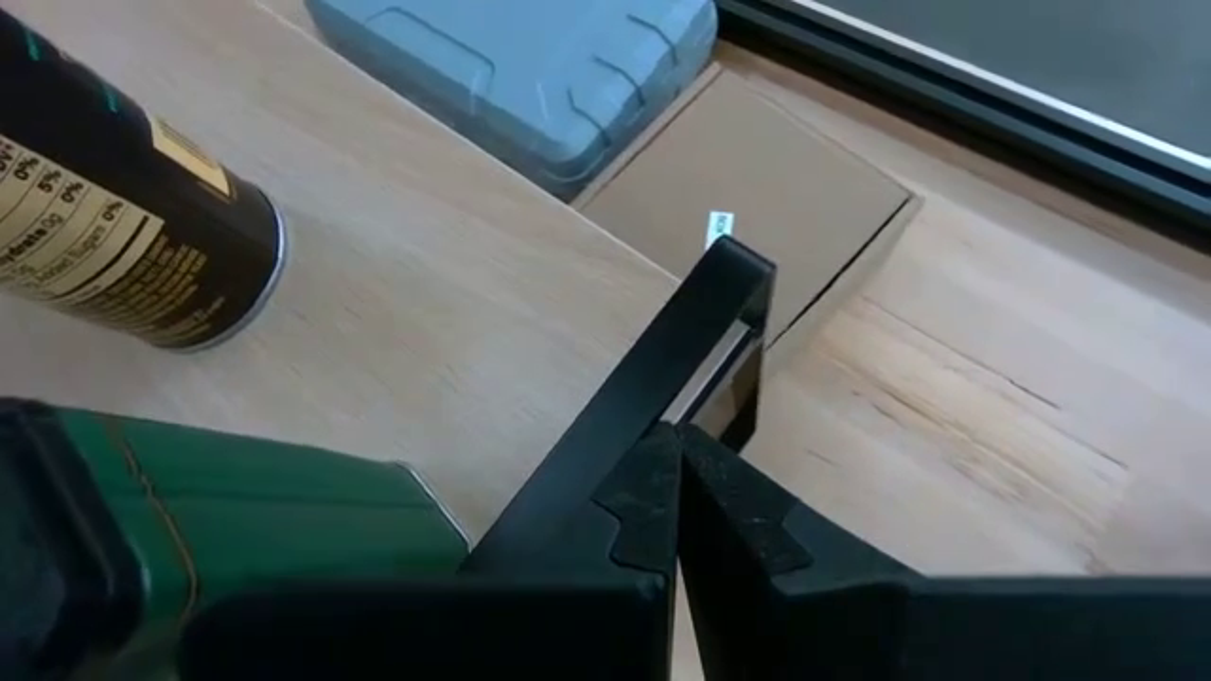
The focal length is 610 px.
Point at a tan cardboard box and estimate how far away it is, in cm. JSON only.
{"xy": [725, 159], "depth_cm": 25.2}
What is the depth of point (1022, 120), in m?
0.28
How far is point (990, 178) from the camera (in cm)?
28.2
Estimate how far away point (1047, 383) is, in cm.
25.4
